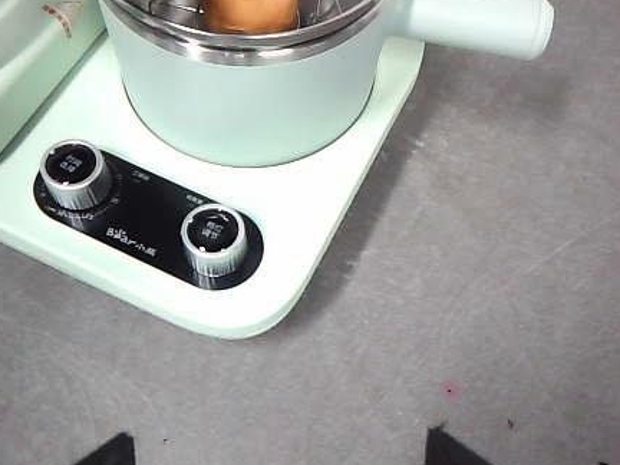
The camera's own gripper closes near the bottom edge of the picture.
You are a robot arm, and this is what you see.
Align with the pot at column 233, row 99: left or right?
Hmm, left.

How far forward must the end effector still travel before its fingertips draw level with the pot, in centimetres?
About 22.6 cm, forward only.

